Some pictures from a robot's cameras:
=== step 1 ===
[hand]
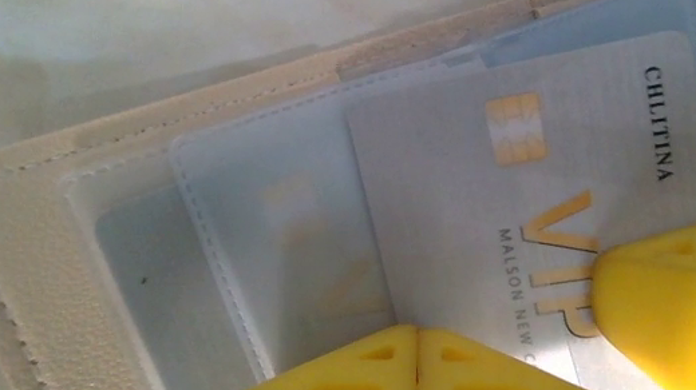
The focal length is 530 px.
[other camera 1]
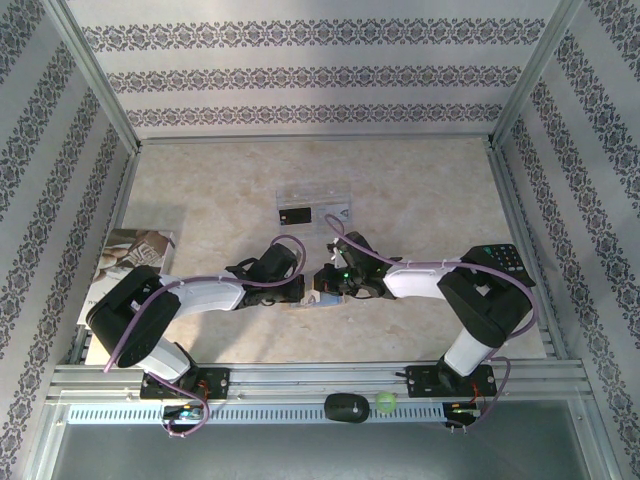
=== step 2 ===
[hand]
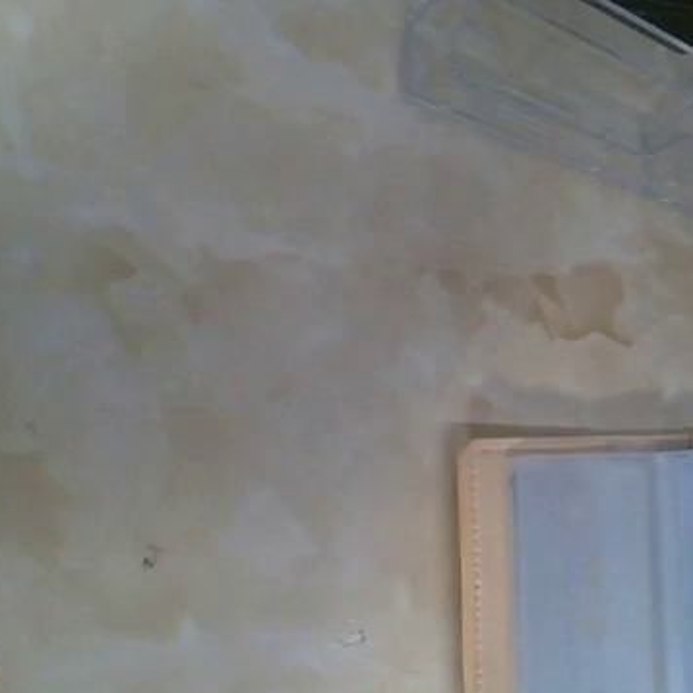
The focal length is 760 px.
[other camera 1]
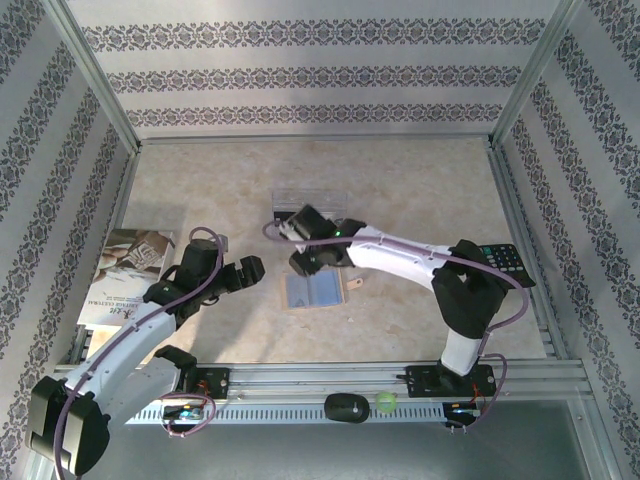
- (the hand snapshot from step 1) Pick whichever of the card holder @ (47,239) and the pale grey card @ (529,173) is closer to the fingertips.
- It's the pale grey card.
